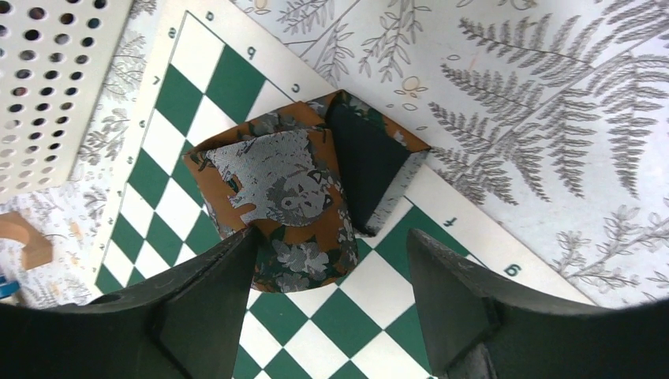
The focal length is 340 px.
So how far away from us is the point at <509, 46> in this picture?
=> I'd say 14.4 centimeters.
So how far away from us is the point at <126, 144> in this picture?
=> I'd say 27.2 centimeters.
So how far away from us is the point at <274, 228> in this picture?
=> I'd say 14.7 centimeters.
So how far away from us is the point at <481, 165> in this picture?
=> I'd say 16.0 centimeters.
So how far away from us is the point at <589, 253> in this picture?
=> I'd say 14.9 centimeters.
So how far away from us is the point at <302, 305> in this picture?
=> I'd say 22.9 centimeters.
